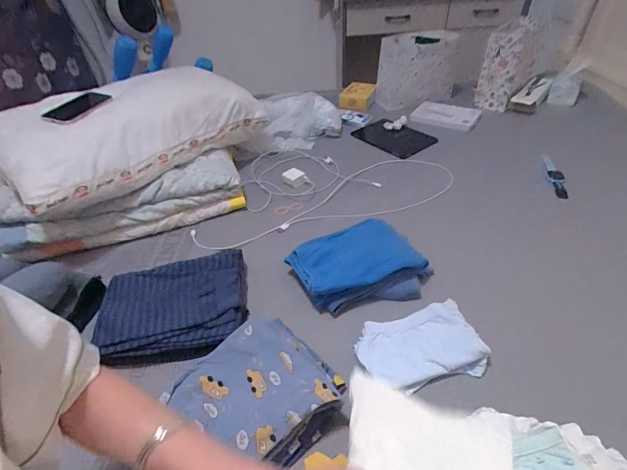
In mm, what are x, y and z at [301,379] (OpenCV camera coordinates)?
(-17, 206, 476)

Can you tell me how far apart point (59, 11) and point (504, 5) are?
8.582ft

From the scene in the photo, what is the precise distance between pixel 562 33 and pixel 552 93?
0.331 meters

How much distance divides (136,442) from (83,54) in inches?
103.14

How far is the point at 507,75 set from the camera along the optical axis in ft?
3.926

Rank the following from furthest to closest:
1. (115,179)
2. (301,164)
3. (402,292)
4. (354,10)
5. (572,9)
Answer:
(354,10) → (572,9) → (301,164) → (115,179) → (402,292)

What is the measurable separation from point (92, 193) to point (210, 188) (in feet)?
0.835

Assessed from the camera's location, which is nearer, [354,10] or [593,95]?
[593,95]

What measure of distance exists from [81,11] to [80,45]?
196 millimetres

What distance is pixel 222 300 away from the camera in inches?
24.30

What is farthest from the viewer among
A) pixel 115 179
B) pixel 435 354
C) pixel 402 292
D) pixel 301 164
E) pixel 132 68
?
pixel 132 68

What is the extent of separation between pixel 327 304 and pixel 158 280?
33.6 centimetres

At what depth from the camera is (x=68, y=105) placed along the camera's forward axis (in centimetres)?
90.0

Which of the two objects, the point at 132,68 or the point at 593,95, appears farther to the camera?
the point at 132,68

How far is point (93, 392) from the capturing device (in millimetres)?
309

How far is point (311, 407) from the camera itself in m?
0.445

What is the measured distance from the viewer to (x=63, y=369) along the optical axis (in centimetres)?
29.0

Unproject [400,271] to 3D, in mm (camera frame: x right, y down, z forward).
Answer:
(165, 70, 639)

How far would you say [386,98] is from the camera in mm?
1323

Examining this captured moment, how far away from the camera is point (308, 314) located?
86.0 centimetres

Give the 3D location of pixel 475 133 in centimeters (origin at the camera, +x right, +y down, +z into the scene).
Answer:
(56.4, -35.5, 116.4)

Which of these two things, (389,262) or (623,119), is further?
(623,119)

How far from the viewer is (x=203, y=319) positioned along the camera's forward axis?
0.593m
